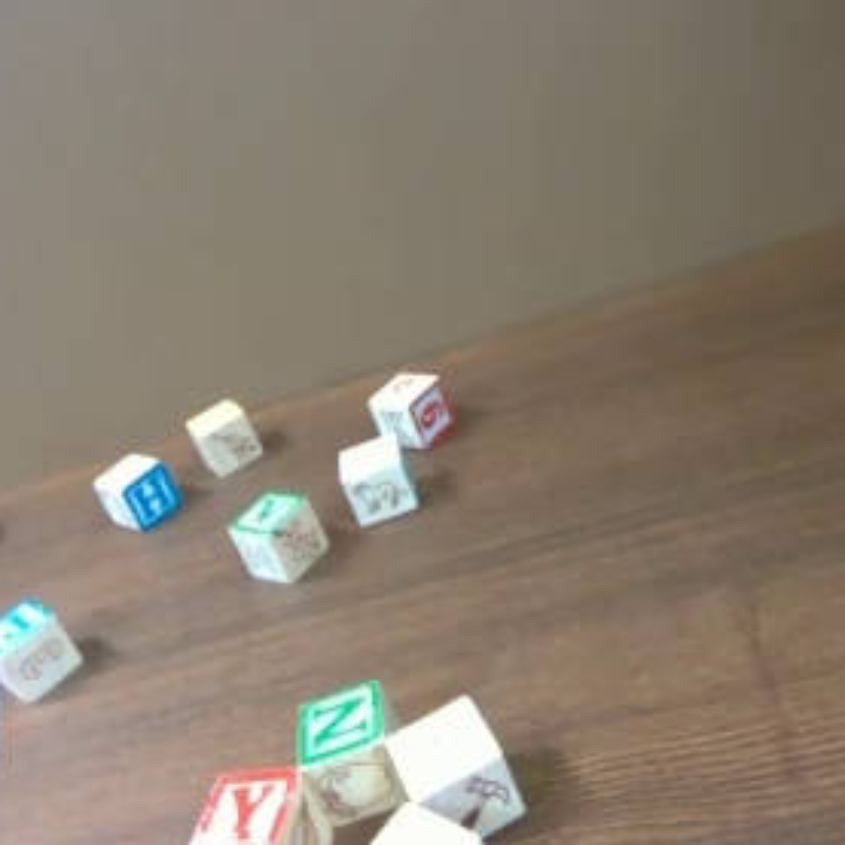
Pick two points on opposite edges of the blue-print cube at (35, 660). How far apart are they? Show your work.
True size ≈ 3.9 cm
Endpoints: (1, 617), (54, 684)
Size in the image = √((54 - 1)² + (684 - 617)²) = 85 px
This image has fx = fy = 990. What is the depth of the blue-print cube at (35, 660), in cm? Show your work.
Distance = focal length × true size / size in the image = 990 × 3.9 / 85 = 45.4 cm
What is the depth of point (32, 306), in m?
0.613
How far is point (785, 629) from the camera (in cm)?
34.5
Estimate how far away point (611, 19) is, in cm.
55.5
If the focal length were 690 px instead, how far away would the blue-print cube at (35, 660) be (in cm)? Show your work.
Distance = focal length × true size / size in the image = 690 × 3.9 / 85 = 31.7 cm
